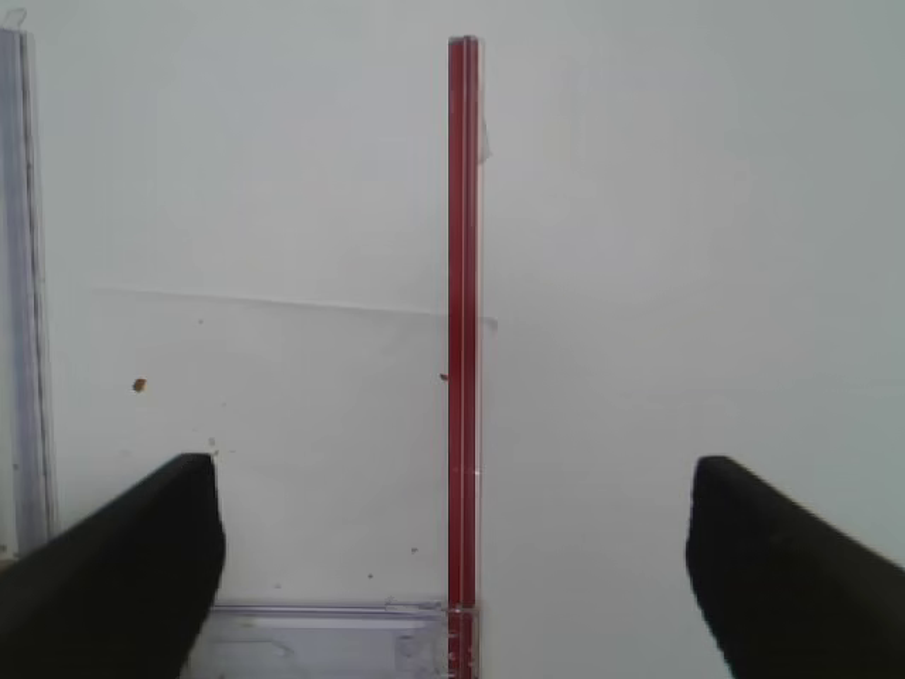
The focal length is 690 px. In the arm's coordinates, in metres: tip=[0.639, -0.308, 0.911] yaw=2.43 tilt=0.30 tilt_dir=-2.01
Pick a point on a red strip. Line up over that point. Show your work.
Red strip: at (464, 326)
Where the gripper would land: (483, 370)
Error right in the picture ≈ -0.008 m
Error up in the picture ≈ 0.017 m
Picture right, in the arm's axes = (cos(yaw), sin(yaw)) = (cos(2.43), sin(2.43)) = (-0.757, 0.653)
Picture up, in the arm's axes = (-sin(yaw), cos(yaw)) = (-0.653, -0.757)
Move = error right * picture right + error up * picture up = -0.008 * (-0.757, 0.653) + 0.017 * (-0.653, -0.757) = (-0.005, -0.018) m
Target = tip + move = (0.639, -0.308) + (-0.005, -0.018) = (0.634, -0.326) m
Length of the move = sqrt((-0.005)^2 + (-0.018)^2) = 0.019 m
Lined up before moving (within 0.02 m)? 0.019 < 0.02, so yes
